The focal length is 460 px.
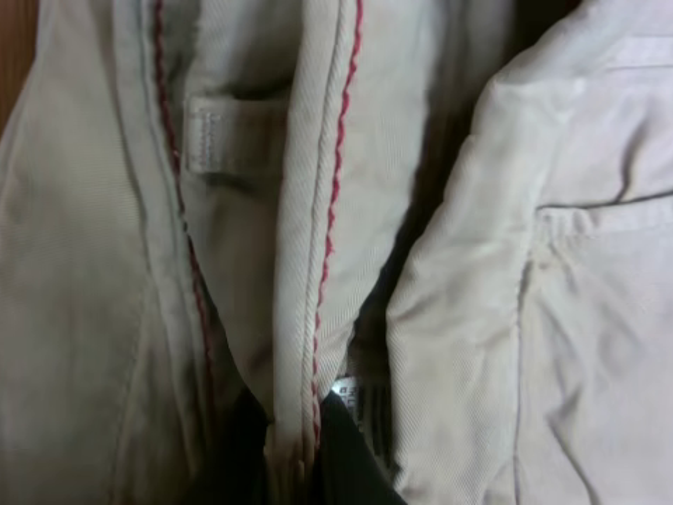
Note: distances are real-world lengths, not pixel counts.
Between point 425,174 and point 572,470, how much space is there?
0.098m

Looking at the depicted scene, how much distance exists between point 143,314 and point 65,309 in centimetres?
1.6

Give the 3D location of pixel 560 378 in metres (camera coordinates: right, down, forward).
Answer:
(0.064, 0.036, 0.135)

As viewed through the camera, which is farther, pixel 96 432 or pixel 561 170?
pixel 561 170

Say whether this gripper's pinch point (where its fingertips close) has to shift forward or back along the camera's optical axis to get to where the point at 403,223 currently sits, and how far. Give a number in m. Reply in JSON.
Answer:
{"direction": "forward", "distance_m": 0.020}

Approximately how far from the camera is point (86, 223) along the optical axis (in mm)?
90

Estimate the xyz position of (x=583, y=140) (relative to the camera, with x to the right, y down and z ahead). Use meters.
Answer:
(0.068, -0.031, 0.132)

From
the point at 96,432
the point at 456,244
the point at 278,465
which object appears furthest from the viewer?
the point at 456,244

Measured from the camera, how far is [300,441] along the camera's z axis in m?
0.076

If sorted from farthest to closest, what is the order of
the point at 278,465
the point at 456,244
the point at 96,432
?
the point at 456,244 > the point at 96,432 > the point at 278,465

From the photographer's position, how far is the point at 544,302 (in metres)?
0.133

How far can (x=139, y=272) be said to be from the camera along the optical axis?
94mm

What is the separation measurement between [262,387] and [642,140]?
12.7 cm

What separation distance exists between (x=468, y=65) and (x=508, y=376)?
0.276ft

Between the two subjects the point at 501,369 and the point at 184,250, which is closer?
the point at 184,250

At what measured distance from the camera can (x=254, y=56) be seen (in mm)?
96

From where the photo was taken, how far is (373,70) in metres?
0.104

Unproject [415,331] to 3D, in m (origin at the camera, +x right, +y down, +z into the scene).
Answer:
(0.020, 0.020, 0.117)

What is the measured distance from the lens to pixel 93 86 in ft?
0.287

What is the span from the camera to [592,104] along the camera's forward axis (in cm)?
13.2

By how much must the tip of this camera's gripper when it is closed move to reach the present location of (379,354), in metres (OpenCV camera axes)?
(0.020, -0.009, 0.020)

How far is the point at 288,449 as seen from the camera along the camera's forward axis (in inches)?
2.95

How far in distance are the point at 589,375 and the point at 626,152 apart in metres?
0.065

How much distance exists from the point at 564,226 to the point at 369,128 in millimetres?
64

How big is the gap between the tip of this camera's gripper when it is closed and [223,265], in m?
0.035

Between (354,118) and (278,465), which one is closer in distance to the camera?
(278,465)

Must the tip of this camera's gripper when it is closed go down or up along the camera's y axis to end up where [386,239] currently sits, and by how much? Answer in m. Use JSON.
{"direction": "up", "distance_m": 0.037}
